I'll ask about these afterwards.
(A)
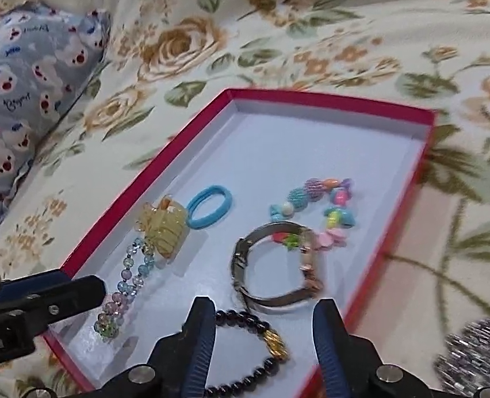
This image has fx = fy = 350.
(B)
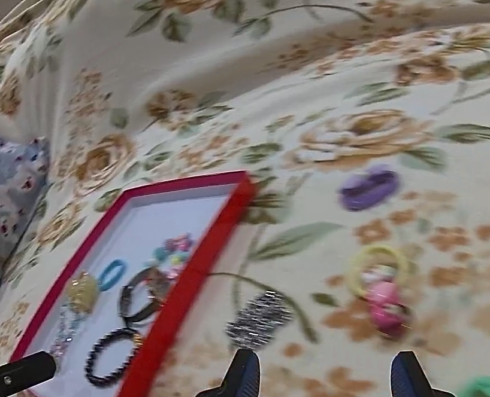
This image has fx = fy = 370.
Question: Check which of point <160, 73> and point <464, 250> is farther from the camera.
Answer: That's point <160, 73>.

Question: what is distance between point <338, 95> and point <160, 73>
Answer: About 35.4 cm apart.

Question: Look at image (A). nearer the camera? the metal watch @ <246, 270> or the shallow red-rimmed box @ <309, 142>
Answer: The metal watch is closer to the camera.

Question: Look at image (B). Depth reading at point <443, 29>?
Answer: Depth: 46.2 cm.

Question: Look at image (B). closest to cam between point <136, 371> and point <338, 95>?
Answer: I'd say point <136, 371>.

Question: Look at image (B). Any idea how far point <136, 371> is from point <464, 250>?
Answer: Around 24.4 cm.

